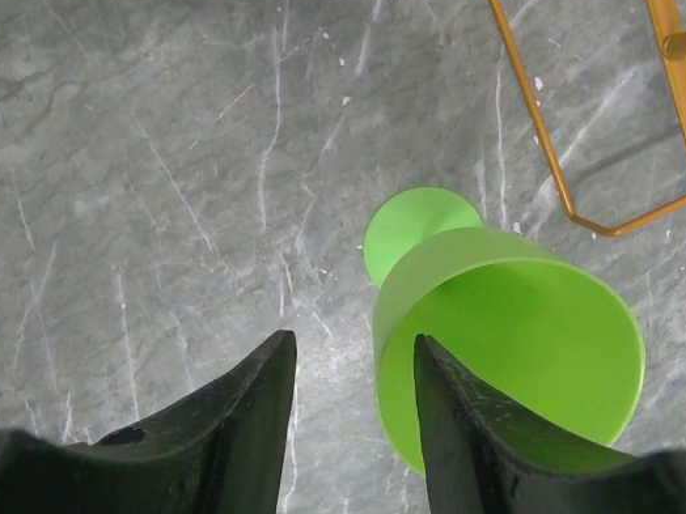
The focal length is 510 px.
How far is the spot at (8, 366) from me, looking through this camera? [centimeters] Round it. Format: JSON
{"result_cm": 33}

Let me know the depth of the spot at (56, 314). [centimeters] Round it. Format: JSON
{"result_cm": 32}

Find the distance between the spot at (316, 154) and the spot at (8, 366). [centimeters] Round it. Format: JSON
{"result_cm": 24}

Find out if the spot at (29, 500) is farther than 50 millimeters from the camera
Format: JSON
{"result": false}

